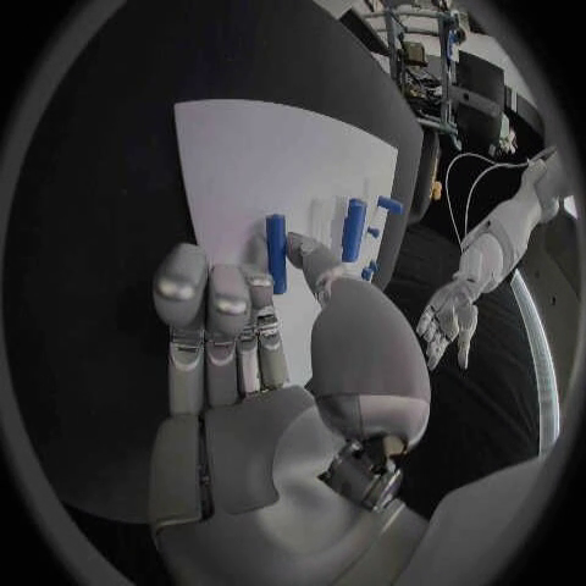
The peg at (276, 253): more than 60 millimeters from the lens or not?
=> yes
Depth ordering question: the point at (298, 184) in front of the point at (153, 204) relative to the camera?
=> no
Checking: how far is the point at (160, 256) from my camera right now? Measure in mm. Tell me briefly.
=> Maybe 87 millimeters.
